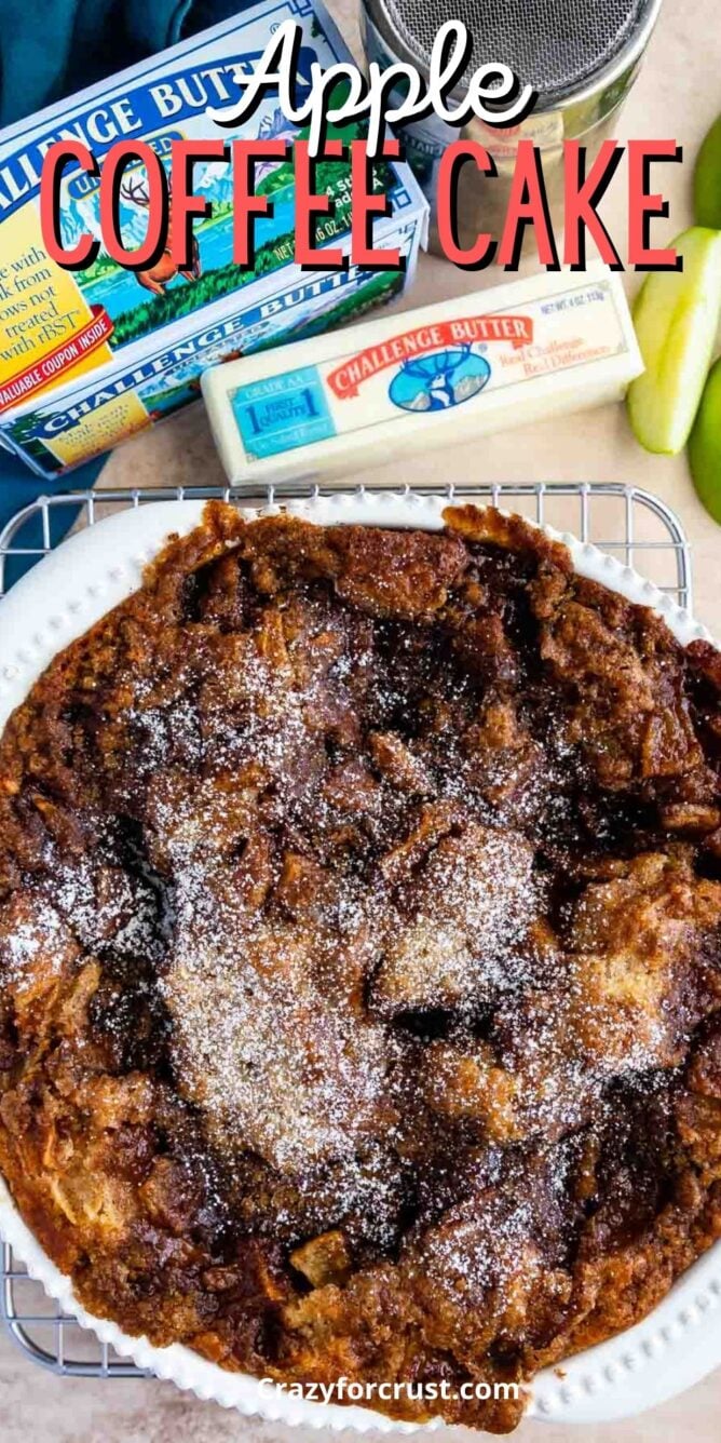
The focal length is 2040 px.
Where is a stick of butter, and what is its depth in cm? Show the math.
Location: (423, 377)
Edge pixels: (215, 433), (630, 325)
Apparent size = sqrt((630 - 215)**2 + (433 - 325)**2) = 429 px
Physical size ~ 11.9 cm
Distance = focal length * physical size / apparent size = 2040 * 11.9 / 429 = 56.6 cm
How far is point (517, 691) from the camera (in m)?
0.498
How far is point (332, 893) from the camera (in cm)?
48.9
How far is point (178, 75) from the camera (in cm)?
53.2
